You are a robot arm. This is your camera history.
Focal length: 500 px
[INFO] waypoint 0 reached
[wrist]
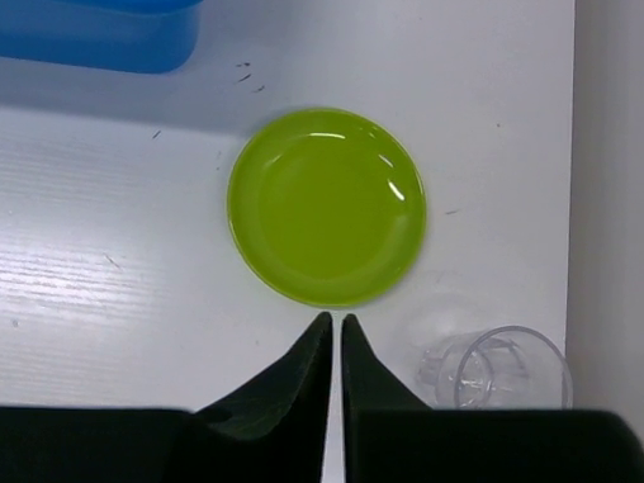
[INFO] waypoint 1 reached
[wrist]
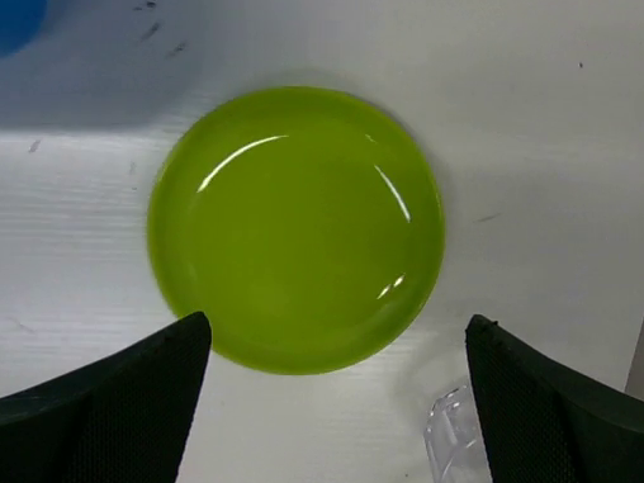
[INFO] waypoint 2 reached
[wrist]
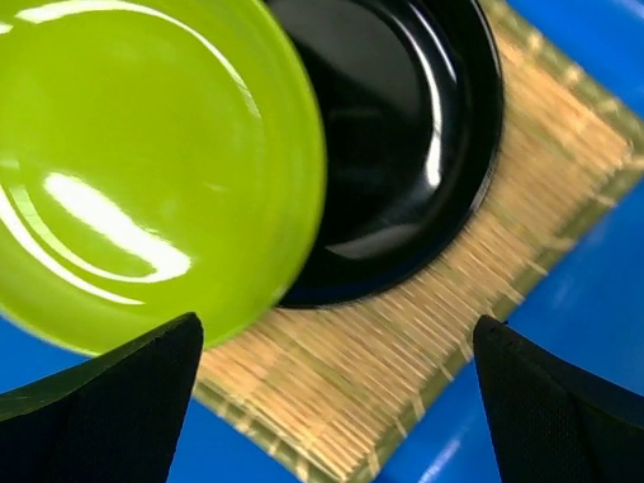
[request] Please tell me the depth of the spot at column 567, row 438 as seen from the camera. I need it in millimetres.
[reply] around 80 mm
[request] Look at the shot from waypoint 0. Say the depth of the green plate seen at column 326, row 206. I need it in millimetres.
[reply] around 380 mm
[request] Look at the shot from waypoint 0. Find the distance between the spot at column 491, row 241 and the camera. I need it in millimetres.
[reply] around 405 mm
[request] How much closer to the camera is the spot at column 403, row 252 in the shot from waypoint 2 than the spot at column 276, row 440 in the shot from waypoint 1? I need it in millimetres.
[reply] 93 mm
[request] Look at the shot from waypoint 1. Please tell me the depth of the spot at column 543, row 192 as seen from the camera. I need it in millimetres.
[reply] around 270 mm
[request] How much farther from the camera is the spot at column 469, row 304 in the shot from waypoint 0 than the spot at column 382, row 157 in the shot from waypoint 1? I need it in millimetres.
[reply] 141 mm
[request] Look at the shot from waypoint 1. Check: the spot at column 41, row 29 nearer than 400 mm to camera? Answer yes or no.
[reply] yes
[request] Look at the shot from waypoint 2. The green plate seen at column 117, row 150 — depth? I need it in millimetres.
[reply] around 190 mm
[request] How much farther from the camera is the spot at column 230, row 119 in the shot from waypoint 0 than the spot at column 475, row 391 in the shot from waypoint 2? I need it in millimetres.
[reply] 156 mm
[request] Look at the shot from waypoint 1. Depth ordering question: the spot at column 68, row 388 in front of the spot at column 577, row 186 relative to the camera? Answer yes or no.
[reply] yes
